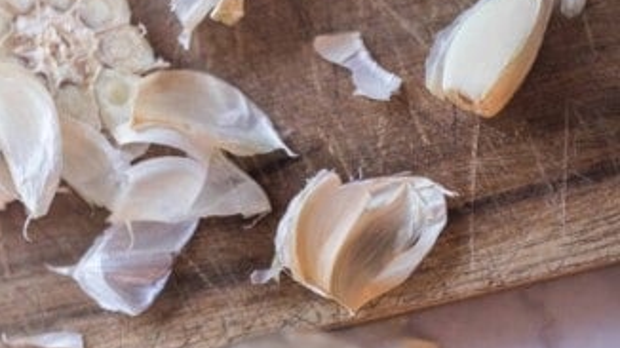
Find the depth of the garlic peel near (358, 65).
A. 39.8 inches B. 18.4 inches
-> B.
Find the depth of the peeled garlic clove near (491, 46).
A. 11.9 inches B. 18.1 inches
-> B.
how far the peeled garlic clove near (491, 46) from the dried garlic husk near (360, 234)
A. 1.7 inches B. 2.6 inches C. 3.9 inches D. 1.1 inches
-> A.
Distance of the garlic peel near (358, 65) relative to the spot at (183, 331)?
A. 4.9 inches B. 1.2 inches C. 2.4 inches
-> C.
Work out how far the dried garlic husk near (360, 234) is from the camera's viewpoint.
A. 9.6 inches B. 18.2 inches
-> B.
